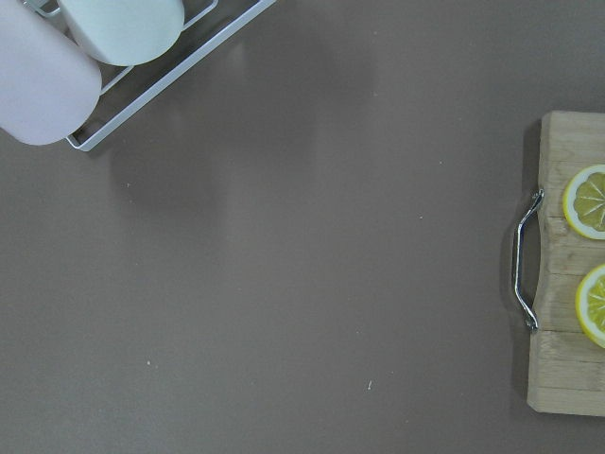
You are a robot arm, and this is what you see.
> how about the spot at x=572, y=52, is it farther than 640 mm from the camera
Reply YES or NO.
NO
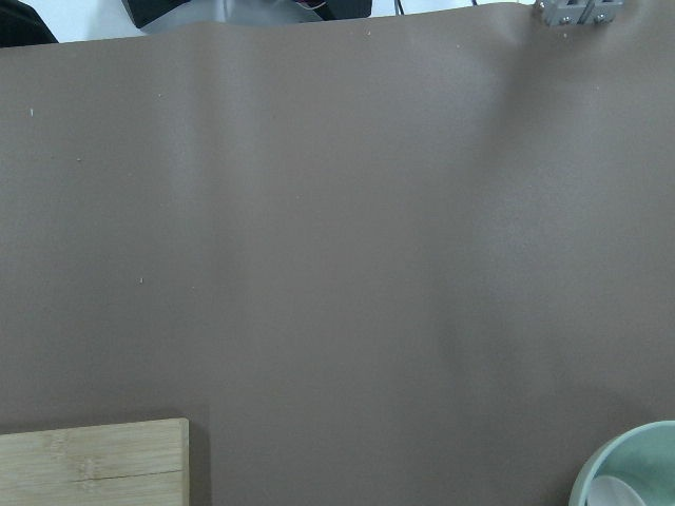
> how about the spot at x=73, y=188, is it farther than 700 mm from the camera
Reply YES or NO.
NO
